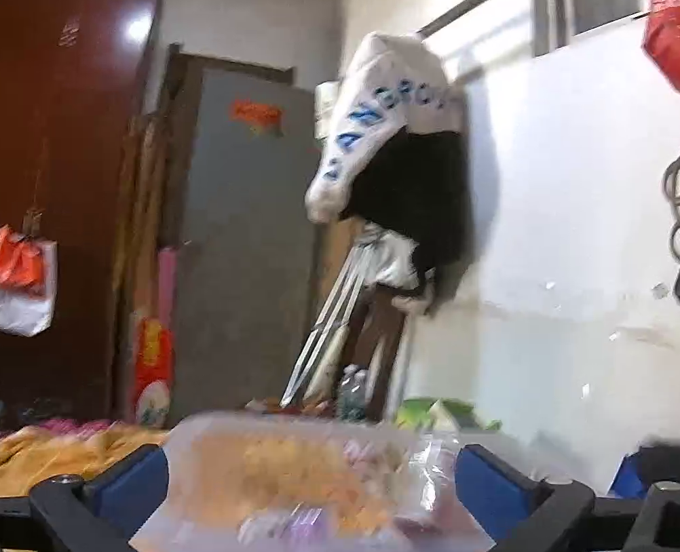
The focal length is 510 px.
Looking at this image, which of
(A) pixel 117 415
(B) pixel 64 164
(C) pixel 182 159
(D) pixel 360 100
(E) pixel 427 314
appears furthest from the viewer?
(C) pixel 182 159

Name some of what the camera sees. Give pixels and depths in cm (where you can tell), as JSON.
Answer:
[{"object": "clear plastic basket", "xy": [242, 438]}, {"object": "grey door", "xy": [237, 234], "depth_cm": 264.5}]

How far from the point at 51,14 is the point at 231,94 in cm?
108.4

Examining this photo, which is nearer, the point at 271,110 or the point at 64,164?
the point at 64,164

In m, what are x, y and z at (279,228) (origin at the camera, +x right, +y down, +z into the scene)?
(-0.323, -0.258, 2.735)

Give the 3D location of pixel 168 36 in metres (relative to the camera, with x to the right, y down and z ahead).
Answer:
(-0.980, -1.451, 2.640)

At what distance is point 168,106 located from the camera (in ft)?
8.701

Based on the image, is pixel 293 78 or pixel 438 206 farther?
pixel 293 78

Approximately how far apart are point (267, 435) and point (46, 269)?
2044 mm

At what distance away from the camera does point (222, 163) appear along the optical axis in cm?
259.5

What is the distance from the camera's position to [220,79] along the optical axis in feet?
8.457

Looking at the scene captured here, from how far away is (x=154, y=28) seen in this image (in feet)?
7.849

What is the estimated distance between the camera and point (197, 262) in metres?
2.574

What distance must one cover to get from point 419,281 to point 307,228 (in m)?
1.446

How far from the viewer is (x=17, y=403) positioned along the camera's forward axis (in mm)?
1964

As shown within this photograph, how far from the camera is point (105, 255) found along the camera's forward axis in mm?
2130

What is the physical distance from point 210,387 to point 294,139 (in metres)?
1.426

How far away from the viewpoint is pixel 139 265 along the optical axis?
2.463m
